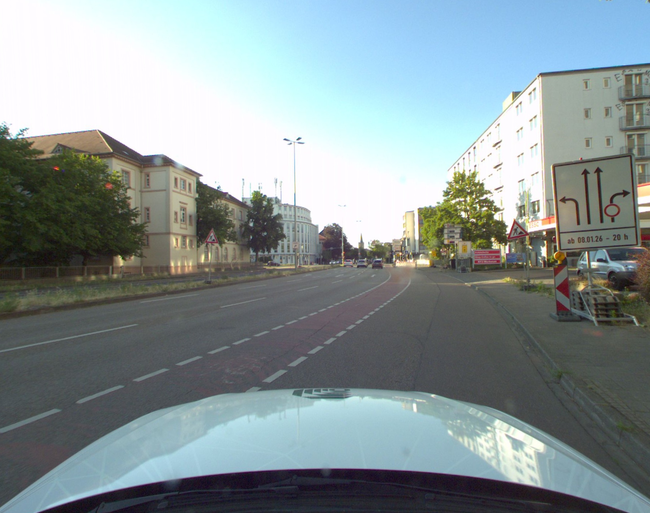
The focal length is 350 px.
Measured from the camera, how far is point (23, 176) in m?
23.2

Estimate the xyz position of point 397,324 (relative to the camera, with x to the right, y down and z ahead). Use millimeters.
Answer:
(1672, 1559, 8282)

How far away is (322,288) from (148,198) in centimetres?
3110

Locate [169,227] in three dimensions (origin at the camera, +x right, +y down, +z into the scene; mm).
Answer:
(-17785, -3273, 39724)

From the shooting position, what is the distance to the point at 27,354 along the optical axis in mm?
5546

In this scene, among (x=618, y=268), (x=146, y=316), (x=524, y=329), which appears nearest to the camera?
(x=524, y=329)

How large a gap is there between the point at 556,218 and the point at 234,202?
62.6 m

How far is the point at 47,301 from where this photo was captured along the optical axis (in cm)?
1027

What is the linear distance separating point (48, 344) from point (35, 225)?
814 inches

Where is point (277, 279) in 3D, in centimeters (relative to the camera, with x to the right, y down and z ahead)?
(-360, 171, 2609)

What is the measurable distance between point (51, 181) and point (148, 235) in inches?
648

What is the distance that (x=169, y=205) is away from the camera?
39.7m

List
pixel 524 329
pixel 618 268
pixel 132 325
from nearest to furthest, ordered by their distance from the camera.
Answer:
pixel 524 329 → pixel 132 325 → pixel 618 268

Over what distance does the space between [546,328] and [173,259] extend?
1566 inches

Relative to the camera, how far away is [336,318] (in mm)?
8981

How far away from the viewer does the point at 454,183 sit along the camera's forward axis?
130 ft

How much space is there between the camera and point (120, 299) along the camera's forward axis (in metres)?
12.1

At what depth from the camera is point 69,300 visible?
10845 mm

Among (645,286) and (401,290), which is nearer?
(645,286)

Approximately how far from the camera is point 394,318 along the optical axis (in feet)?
29.8

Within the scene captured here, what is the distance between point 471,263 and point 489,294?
27347 mm

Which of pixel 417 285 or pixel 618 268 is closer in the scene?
pixel 618 268
